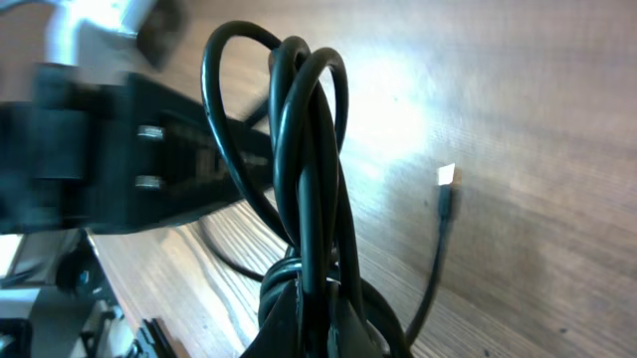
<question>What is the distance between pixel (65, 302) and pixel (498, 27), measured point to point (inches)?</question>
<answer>Roughly 104.8 inches.</answer>
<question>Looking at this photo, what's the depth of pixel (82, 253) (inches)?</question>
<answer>Roughly 75.8 inches.</answer>
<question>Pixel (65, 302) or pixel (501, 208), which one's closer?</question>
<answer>Pixel (501, 208).</answer>
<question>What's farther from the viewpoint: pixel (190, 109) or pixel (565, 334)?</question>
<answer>Pixel (565, 334).</answer>
